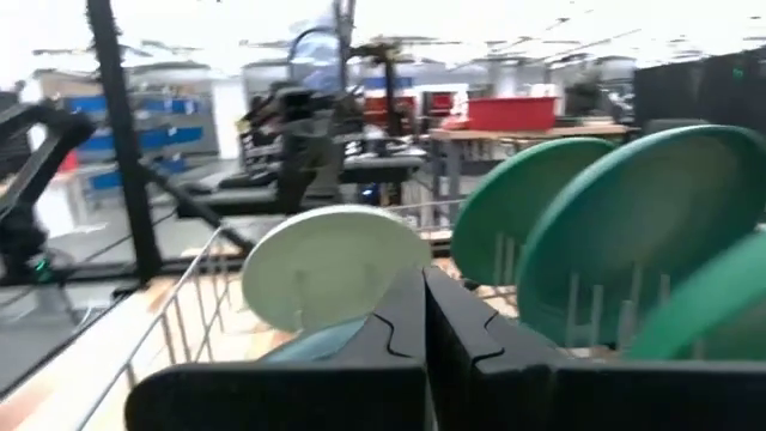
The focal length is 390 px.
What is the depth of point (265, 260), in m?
0.373
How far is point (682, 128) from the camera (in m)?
0.299
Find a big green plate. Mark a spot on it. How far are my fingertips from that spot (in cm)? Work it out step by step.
Where the fingertips would meet: pixel (424, 284), depth: about 10.9 cm
Big green plate: pixel (515, 193), depth: about 47.4 cm
Ahead = object depth - fingertip depth = 47.4 - 10.9 = 36.5 cm
Right of the fingertips: about 14.7 cm
Down from the fingertips: about -4.9 cm
Straight-line distance = sqrt(ahead^2 + right^2 + down^2) = sqrt(36.5^2 + 14.7^2 + (-4.9)^2) = 39.7 cm
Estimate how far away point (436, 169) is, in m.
3.027
